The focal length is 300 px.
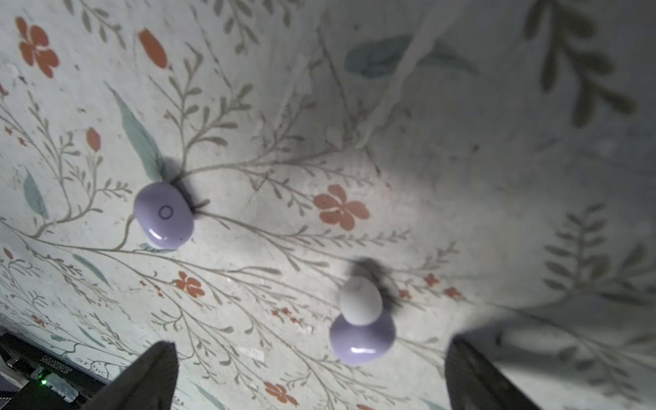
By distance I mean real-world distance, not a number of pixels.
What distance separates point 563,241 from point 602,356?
3.6cm

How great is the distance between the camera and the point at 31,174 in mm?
131

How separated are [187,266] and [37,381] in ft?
1.086

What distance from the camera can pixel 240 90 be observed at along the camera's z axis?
74 millimetres

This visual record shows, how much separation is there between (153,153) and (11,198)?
0.396 ft

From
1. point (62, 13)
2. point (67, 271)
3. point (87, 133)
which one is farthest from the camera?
point (67, 271)

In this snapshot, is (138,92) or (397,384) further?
(397,384)

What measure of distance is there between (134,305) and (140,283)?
2.7 cm

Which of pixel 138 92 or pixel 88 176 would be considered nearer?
pixel 138 92

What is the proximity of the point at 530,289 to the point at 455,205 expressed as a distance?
28 mm

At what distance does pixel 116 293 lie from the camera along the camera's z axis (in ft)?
0.550

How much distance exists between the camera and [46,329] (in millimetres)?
267

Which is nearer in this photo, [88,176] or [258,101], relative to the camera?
[258,101]

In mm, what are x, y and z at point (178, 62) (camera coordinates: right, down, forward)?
(-39, -34, 76)

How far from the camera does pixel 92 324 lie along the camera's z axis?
0.211 m

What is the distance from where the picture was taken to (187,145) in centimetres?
9.0

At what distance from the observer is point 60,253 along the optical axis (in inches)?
6.49

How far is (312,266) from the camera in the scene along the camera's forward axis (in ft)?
0.330

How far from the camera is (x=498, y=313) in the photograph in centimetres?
8.6

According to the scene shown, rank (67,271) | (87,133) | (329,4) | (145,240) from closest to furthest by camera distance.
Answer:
(329,4), (87,133), (145,240), (67,271)

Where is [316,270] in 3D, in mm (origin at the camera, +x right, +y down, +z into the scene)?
(-4, 20, 102)

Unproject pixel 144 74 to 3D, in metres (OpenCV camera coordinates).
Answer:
(-0.051, -0.034, 0.081)

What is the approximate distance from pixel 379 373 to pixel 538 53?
0.109 m
